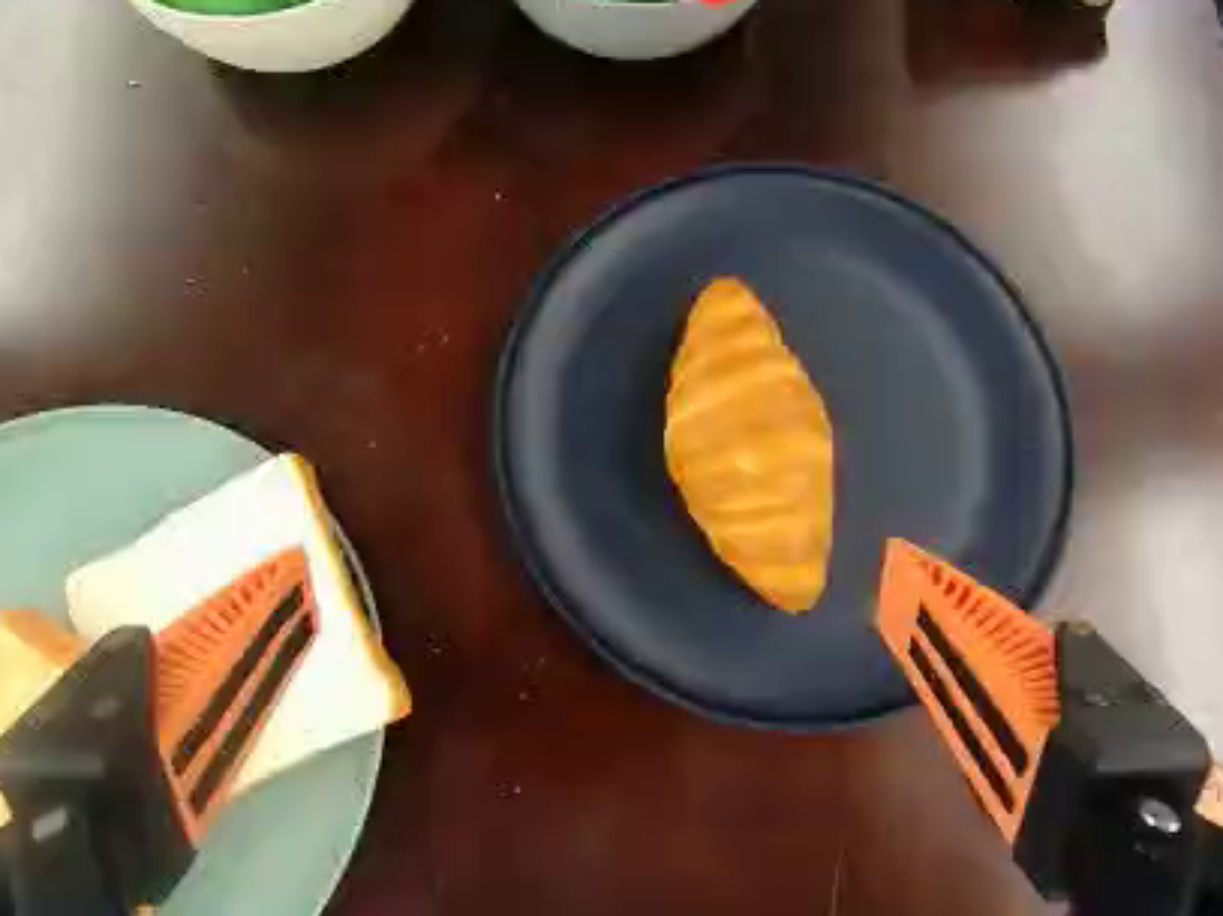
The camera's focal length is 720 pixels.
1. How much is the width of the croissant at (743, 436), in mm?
66 mm.
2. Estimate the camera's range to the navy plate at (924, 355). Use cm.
34 cm.
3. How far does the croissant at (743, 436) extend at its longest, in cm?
13 cm.
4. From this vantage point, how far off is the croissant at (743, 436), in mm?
284 mm.
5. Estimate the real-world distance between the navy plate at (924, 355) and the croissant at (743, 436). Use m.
0.12 m.
